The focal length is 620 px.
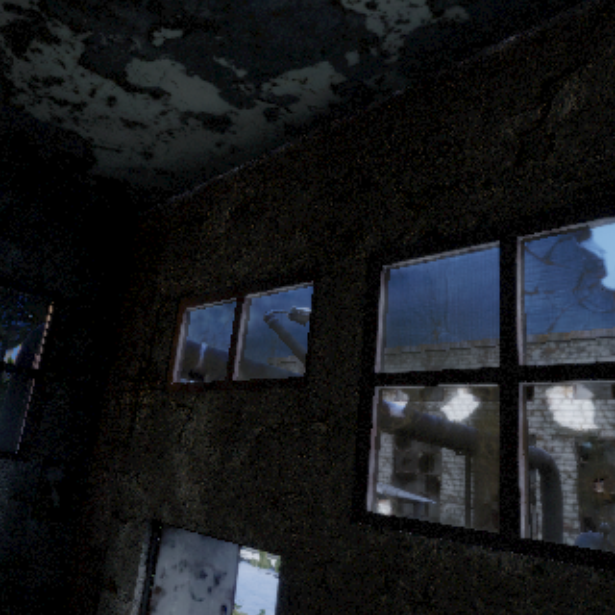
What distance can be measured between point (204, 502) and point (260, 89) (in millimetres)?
4665

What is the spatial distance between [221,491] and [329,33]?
486 centimetres

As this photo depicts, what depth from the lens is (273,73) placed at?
6.44m

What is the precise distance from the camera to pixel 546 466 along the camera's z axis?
21084mm

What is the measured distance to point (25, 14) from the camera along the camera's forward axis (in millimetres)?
5659

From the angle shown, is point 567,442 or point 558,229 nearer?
point 558,229

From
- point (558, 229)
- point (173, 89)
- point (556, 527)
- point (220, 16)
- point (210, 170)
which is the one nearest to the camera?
point (558, 229)

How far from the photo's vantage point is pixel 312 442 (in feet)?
20.1

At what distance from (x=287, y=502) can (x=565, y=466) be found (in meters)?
25.1

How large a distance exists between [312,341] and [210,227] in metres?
2.79

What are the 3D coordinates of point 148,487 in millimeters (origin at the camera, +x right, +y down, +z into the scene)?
(-2076, 2295, 7782)

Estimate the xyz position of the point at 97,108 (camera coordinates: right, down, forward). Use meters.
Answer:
(-2.65, -2.49, 7.21)

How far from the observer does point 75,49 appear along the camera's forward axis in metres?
6.14

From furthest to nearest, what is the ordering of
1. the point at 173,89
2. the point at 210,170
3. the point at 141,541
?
the point at 210,170, the point at 141,541, the point at 173,89

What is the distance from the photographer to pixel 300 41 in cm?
595

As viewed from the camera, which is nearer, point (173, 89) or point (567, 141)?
point (567, 141)

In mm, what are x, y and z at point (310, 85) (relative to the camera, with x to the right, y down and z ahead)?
(-12, -2402, 6610)

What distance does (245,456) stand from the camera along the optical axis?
6710 mm

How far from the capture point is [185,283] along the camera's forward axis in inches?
336

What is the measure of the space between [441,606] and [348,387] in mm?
1908

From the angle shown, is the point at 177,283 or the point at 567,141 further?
the point at 177,283

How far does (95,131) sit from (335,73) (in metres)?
3.37

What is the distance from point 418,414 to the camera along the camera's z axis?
16591 mm
